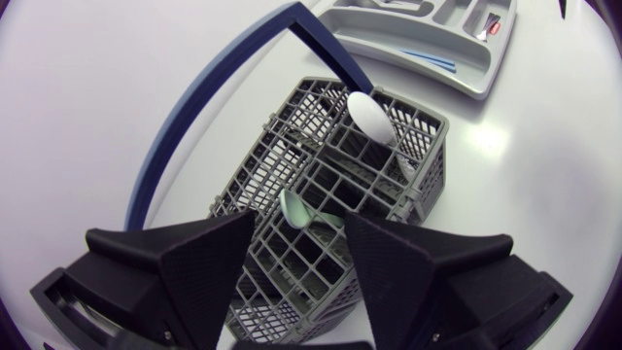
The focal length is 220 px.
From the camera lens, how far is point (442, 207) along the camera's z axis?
19.0 centimetres

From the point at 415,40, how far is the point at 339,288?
357 mm

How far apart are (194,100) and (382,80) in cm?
29.0

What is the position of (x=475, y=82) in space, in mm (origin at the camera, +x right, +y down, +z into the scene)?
(227, -100, 208)

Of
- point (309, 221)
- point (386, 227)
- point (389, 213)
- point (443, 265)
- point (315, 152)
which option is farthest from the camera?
point (315, 152)

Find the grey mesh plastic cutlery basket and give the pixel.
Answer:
[427,180]

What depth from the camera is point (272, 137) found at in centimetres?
20.7

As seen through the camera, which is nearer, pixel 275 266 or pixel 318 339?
pixel 275 266

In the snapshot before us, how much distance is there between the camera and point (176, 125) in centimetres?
8.7

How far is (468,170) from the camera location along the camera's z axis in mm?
186

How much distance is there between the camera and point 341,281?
0.11 m

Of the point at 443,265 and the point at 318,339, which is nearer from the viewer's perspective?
the point at 443,265

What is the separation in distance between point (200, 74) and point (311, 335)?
0.22m

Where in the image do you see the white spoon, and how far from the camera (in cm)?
(374, 116), 11.7 cm

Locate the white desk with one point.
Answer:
(87, 107)

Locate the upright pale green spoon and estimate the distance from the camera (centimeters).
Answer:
[294,208], 13.4 centimeters

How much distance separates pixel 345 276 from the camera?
0.11 meters

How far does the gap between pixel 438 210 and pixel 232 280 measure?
0.20 meters

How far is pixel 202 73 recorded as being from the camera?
0.09m

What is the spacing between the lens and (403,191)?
0.11 meters

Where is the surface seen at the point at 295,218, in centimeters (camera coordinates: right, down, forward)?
(-0.4, 3.6, 13.1)
